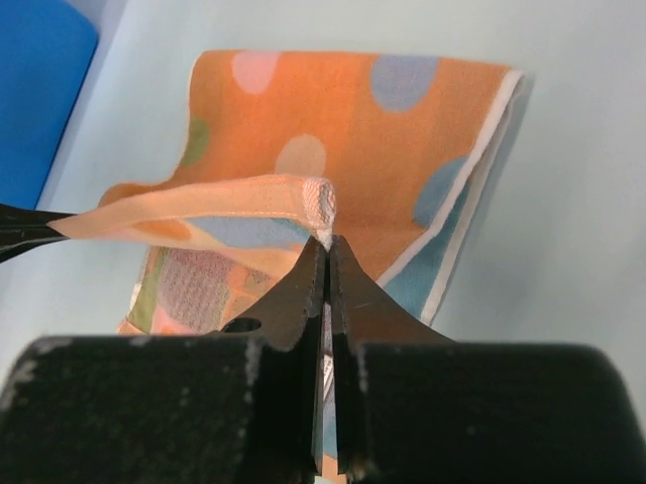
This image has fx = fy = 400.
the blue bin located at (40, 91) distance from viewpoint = 16.9 inches.
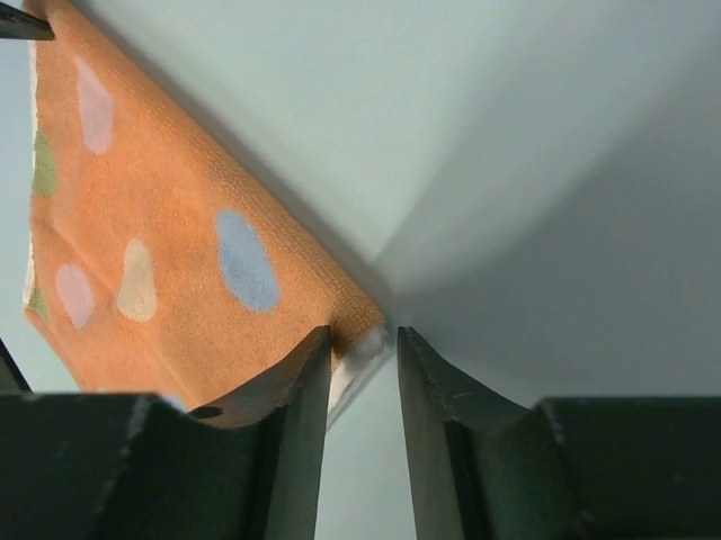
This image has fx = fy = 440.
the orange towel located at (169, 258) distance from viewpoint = 8.1 inches.
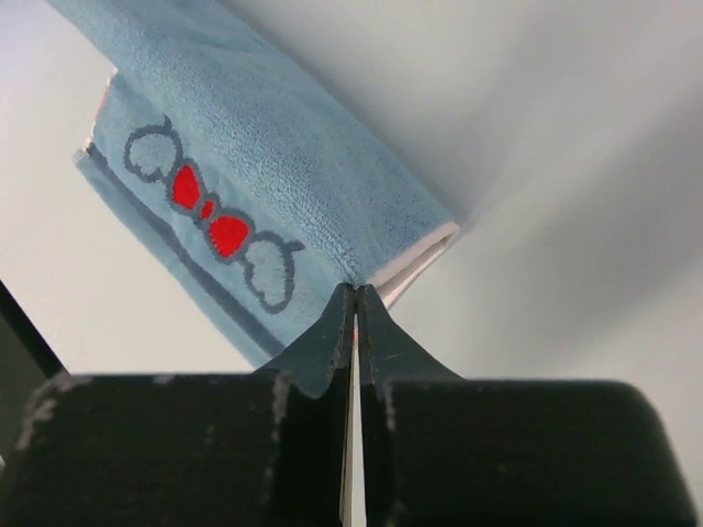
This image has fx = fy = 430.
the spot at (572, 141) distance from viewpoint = 8.4 inches.
